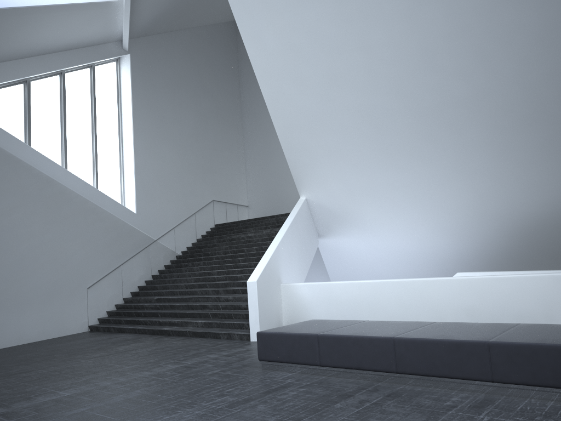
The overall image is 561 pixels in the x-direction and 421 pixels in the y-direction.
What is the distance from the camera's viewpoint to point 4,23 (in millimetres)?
11488

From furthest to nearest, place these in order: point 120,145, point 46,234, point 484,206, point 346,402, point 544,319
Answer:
point 120,145, point 46,234, point 484,206, point 544,319, point 346,402

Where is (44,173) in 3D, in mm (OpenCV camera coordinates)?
(-6658, -1044, 13715)

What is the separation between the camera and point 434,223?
44.6 ft

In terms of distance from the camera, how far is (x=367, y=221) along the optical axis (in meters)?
15.3

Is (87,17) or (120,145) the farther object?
(120,145)

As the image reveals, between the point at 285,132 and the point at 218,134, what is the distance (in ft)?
31.9

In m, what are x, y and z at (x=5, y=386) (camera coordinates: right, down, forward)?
(-4.23, 2.71, 7.48)

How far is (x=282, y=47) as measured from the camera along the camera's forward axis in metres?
11.3

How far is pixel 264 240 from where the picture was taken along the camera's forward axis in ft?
55.6

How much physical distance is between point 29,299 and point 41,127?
514cm

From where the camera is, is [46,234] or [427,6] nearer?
[427,6]

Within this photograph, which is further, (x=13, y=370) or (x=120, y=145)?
(x=120, y=145)

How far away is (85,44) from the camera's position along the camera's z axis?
15490mm

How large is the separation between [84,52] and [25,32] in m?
3.20

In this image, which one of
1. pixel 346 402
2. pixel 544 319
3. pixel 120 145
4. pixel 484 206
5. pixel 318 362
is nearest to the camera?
pixel 346 402

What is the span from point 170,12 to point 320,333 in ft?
51.0

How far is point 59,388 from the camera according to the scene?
7065 millimetres

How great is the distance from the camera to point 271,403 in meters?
5.54

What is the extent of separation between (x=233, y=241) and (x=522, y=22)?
478 inches

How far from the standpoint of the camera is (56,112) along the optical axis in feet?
49.5

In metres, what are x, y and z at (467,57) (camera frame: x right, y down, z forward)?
(3.50, -2.86, 9.10)

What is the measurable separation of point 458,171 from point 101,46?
12249 millimetres
